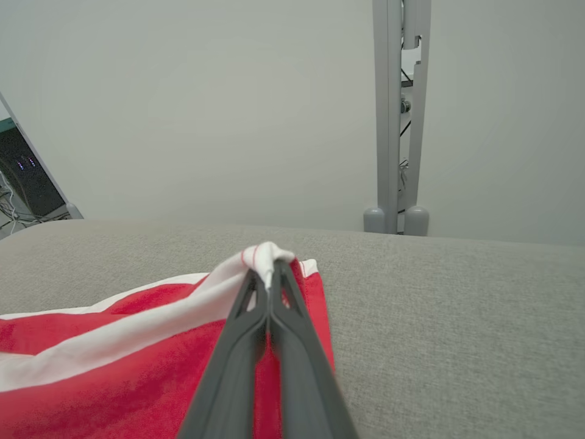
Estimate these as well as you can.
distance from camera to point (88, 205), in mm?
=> Around 916 mm.
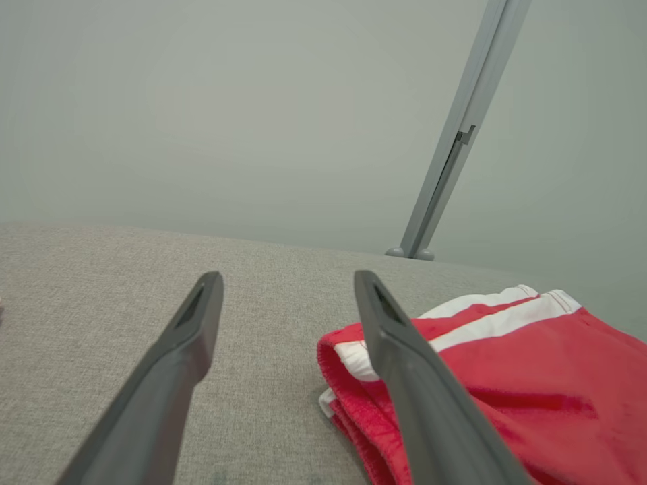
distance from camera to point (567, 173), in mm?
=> Around 693 mm.
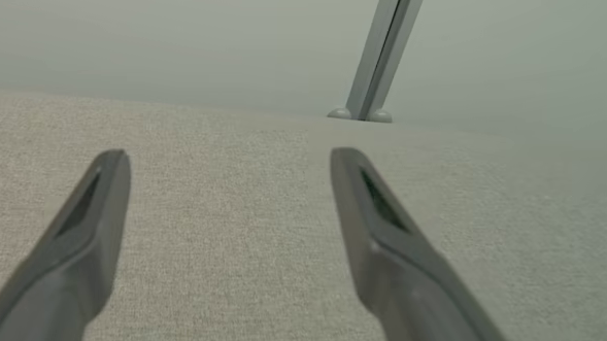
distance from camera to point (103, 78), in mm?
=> Around 694 mm.
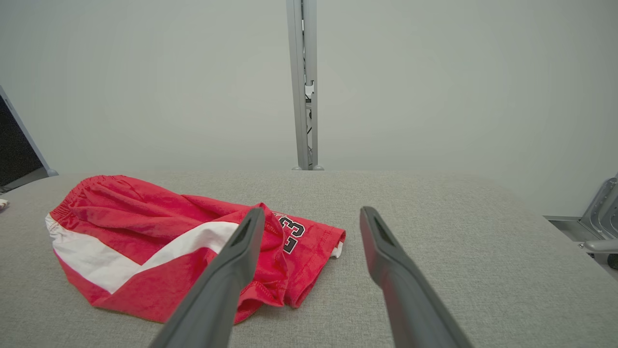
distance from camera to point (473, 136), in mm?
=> Around 696 mm.
